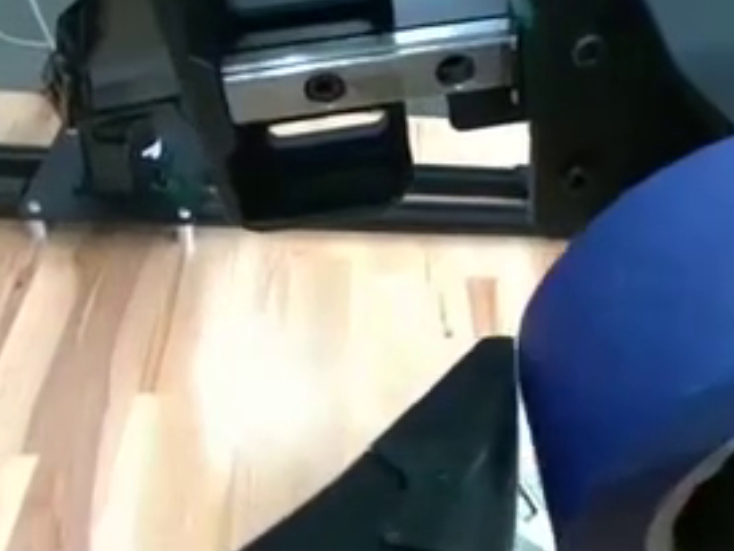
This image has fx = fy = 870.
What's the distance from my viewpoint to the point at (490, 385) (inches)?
Somewhere near 3.5 in.
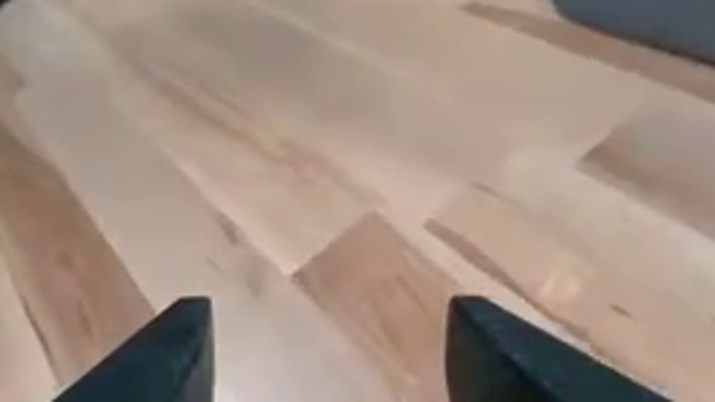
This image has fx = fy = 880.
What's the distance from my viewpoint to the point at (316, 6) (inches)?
Somewhere near 17.4 in.
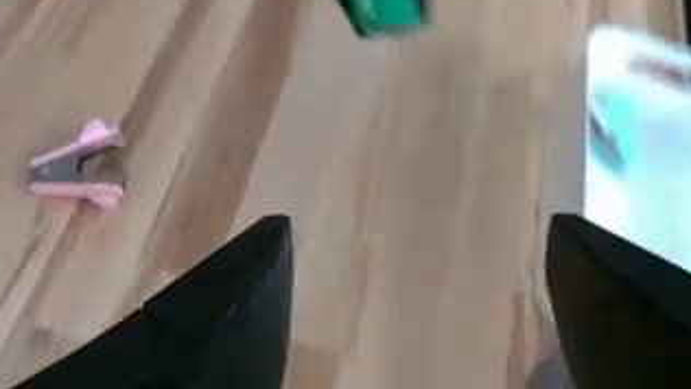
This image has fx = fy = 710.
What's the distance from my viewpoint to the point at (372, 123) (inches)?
Somewhere near 19.2 in.
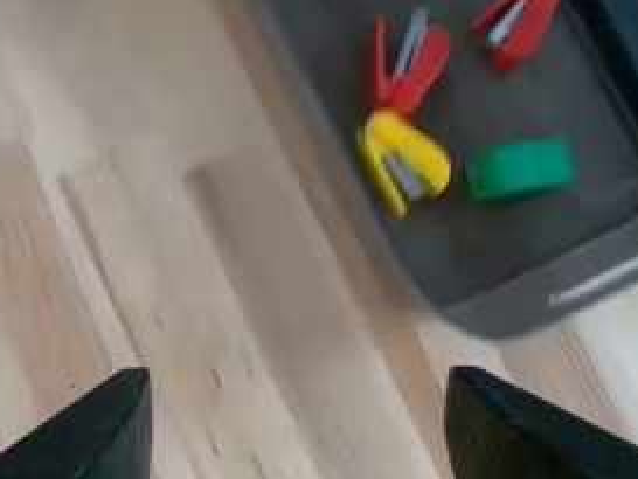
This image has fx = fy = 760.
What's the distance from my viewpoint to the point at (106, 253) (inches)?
Somewhere near 11.9 in.
